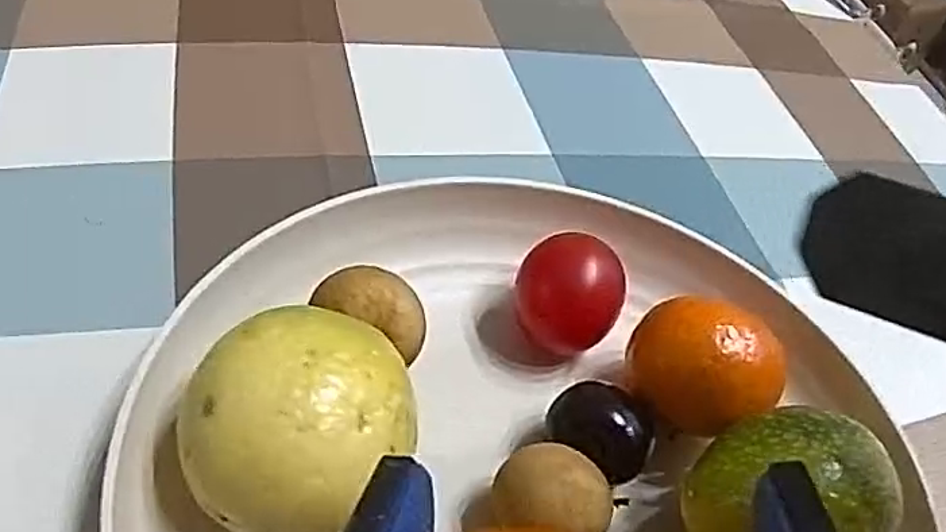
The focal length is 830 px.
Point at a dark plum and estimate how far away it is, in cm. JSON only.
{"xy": [599, 428], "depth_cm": 17.7}
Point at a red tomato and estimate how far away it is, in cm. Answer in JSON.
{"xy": [570, 293], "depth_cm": 19.8}
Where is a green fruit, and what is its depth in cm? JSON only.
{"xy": [854, 478], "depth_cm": 15.9}
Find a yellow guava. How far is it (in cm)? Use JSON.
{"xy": [293, 426], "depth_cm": 13.1}
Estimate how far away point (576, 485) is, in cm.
16.1
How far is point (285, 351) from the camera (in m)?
0.14
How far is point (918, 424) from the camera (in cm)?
24.6
